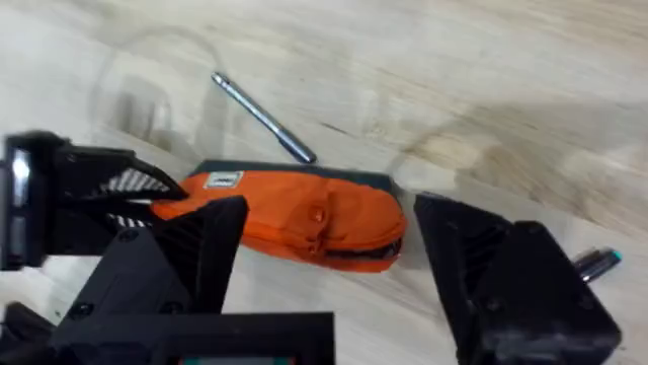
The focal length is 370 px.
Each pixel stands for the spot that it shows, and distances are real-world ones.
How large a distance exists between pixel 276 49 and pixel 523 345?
1.117 ft

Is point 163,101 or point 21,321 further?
point 21,321

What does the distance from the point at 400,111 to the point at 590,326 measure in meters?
0.26

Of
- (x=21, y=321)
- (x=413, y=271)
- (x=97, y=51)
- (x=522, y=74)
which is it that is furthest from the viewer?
(x=21, y=321)

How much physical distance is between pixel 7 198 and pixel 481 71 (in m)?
0.38

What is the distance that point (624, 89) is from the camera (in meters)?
0.28

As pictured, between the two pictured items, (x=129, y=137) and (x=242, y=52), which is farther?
(x=129, y=137)

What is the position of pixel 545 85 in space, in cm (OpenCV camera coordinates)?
(17.7, -7.5, 30.2)

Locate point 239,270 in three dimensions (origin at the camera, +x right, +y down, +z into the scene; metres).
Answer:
(-0.097, 0.101, 0.404)

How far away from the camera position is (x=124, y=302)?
0.11 metres

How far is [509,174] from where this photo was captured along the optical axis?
314mm

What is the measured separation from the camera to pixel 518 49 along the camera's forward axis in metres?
0.31

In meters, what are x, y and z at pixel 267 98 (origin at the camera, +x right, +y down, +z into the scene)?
(-0.062, -0.080, 0.379)

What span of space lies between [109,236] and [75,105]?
24.9cm

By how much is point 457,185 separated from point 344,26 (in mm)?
180

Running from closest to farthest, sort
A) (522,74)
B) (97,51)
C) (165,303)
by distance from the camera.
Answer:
(165,303) → (522,74) → (97,51)

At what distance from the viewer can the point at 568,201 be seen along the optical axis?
30.2 cm

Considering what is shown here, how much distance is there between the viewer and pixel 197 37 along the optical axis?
0.40m

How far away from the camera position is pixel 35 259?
0.28 meters

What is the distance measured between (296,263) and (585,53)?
1.031 feet

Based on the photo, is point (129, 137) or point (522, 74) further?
point (129, 137)

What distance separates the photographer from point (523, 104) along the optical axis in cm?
30.7

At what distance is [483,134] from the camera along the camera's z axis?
318 mm
